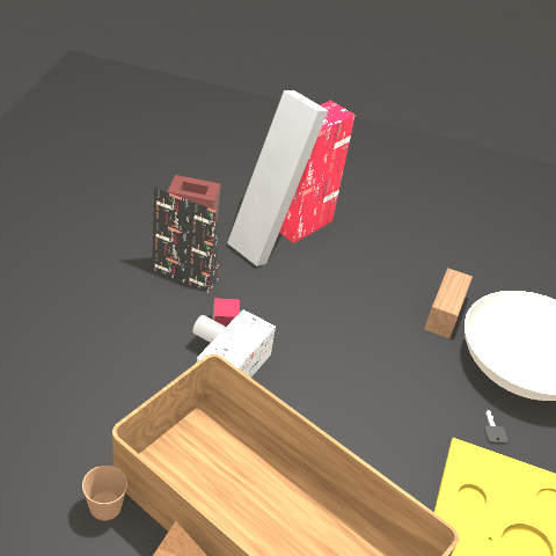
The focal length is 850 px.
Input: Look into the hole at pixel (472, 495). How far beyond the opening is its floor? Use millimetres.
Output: Approximately 7mm.
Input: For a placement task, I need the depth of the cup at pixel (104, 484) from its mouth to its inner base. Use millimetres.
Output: Approximately 39mm.
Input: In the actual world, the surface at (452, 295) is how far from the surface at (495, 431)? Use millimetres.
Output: Approximately 192mm.
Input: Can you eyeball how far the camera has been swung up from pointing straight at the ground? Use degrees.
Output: Approximately 48 degrees.
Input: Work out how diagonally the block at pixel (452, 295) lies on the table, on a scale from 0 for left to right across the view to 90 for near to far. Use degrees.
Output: Approximately 68 degrees.
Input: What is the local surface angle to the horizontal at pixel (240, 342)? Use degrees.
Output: Approximately 0 degrees.
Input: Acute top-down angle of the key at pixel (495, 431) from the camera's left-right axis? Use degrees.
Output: Approximately 86 degrees.
